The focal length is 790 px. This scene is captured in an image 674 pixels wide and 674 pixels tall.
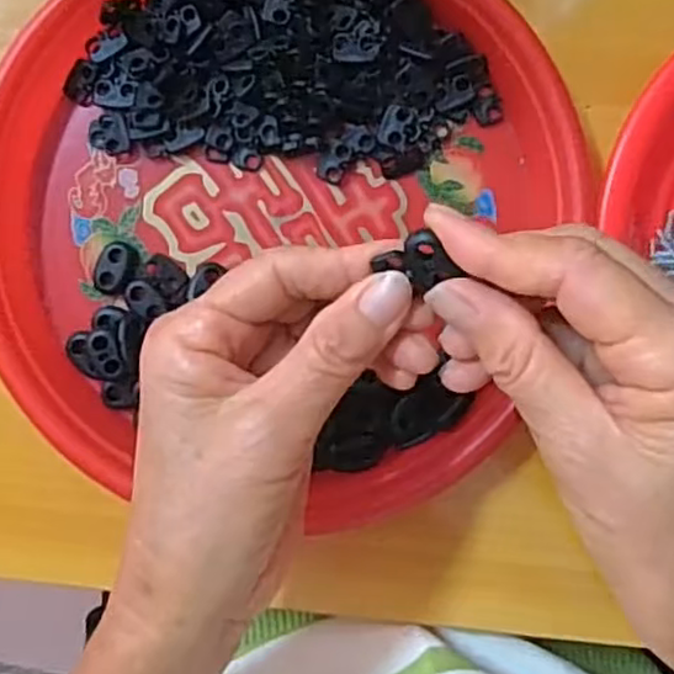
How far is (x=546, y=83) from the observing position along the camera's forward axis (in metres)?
0.30

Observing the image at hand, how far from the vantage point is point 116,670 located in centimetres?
24.6

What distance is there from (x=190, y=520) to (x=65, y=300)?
13.9 centimetres

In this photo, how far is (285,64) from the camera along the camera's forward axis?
30.8cm

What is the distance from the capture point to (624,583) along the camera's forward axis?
0.23 meters

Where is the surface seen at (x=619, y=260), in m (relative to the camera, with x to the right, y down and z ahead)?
(0.077, -0.022, 0.217)

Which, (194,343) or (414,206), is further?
(414,206)

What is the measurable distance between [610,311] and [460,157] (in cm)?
13.8

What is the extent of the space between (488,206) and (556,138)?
4.0 centimetres

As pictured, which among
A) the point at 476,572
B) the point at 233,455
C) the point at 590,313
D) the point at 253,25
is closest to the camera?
the point at 590,313

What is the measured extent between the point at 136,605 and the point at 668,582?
145mm

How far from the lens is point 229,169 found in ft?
1.06

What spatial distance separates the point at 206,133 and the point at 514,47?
129mm

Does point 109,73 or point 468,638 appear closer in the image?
point 109,73

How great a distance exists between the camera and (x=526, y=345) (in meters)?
0.22

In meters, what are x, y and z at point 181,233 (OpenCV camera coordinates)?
(-0.065, -0.044, 0.326)

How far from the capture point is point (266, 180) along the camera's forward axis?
325 millimetres

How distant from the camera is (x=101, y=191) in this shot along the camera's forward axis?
12.81 inches

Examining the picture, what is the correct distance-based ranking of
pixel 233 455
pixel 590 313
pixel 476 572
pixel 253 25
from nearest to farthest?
pixel 590 313 < pixel 233 455 < pixel 253 25 < pixel 476 572

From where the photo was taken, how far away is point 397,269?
0.24 meters

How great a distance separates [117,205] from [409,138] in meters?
0.13

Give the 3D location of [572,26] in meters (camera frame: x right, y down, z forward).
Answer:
(0.140, -0.185, 0.447)

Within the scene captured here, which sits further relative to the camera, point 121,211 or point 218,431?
point 121,211
